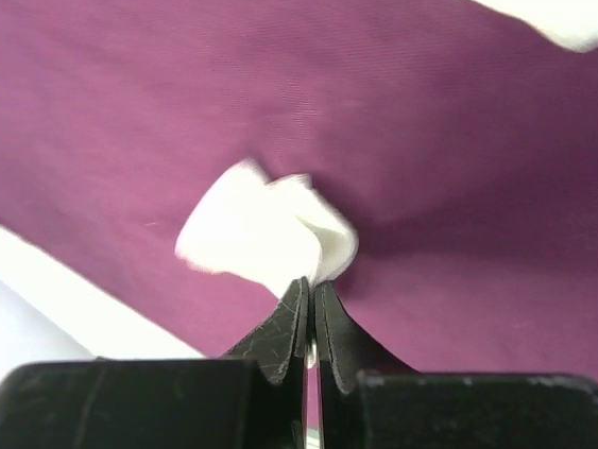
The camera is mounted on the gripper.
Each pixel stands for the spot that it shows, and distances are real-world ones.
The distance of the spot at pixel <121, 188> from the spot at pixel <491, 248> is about 18 centimetres.
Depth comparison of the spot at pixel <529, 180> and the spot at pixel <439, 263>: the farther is the spot at pixel <439, 263>.
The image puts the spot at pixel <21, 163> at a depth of 28 centimetres.
